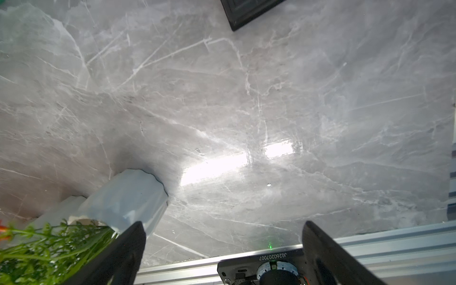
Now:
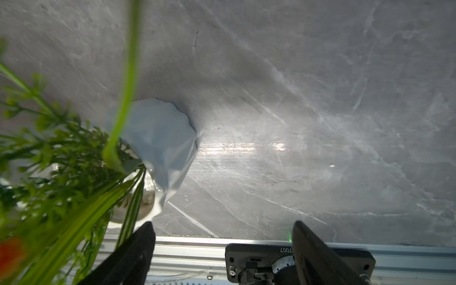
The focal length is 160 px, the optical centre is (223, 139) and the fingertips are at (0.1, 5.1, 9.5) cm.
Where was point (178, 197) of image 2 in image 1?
[167, 233]
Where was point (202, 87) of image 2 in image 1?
[156, 154]
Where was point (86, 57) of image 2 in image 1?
[79, 154]
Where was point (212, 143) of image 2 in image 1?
[177, 189]
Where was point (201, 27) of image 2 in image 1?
[141, 118]
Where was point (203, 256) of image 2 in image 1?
[203, 275]
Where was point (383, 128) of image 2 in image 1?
[294, 149]
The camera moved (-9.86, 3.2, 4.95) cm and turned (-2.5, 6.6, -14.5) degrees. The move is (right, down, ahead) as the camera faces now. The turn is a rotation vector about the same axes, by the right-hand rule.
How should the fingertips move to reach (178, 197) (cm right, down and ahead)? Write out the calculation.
In image 1: (167, 233)
Lens distortion: small
Corrected for the turn = (167, 233) rotated by (2.5, -6.6, 14.5) degrees = (125, 209)
Parallax in x = 125 - 178 = -53 px
Pixels from centre = 125 - 223 = -98 px
Depth = (focal length * move right - pixels from centre * move ahead) / parallax = (160 * (-9.86) - (-98) * 4.95) / (-53) = (-1577.6 - (-485.1)) / (-53) = -1092.5 / (-53) = 20.6 cm
Right of the camera ≈ -5.8 cm
Down from the camera ≈ 7.0 cm
From the fingertips = (right, down, depth) - fingertips = (-5.8, 7.0, 20.6) - (0.1, 5.1, 9.5) = (-5.9, 1.9, 11.1) cm
Between the fingers? no
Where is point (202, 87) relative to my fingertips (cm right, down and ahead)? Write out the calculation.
In image 1: (156, 154)
Lens distortion: small
Corrected for the turn = (156, 154) rotated by (2.5, -6.6, 14.5) degrees = (133, 127)
Parallax in x = 133 - 202 = -69 px
Pixels from centre = 133 - 223 = -90 px
Depth = (focal length * move right - pixels from centre * move ahead) / parallax = (160 * (-9.86) - (-90) * 4.95) / (-69) = (-1577.6 - (-445.5)) / (-69) = -1132.1 / (-69) = 16.4 cm
Right of the camera ≈ -2.2 cm
Down from the camera ≈ -5.0 cm
From the fingertips = (right, down, depth) - fingertips = (-2.2, -5.0, 16.4) - (0.1, 5.1, 9.5) = (-2.3, -10.1, 6.9) cm
Between the fingers? no
